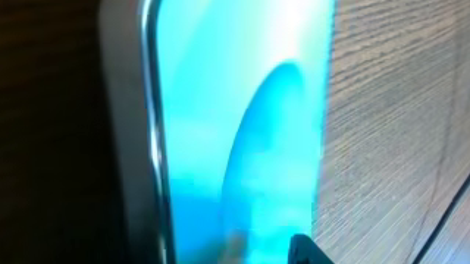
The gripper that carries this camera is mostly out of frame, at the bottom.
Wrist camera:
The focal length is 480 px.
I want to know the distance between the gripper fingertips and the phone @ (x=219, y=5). 54 millimetres
